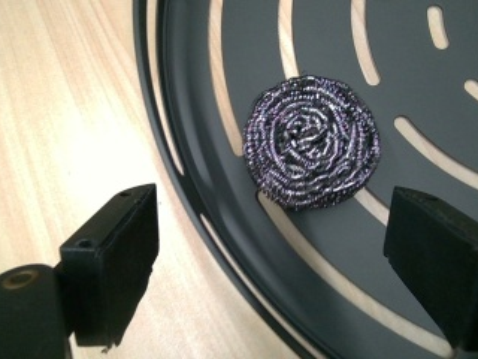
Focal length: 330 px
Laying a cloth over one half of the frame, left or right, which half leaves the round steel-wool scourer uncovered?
Left.

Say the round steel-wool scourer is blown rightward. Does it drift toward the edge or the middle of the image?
The edge.

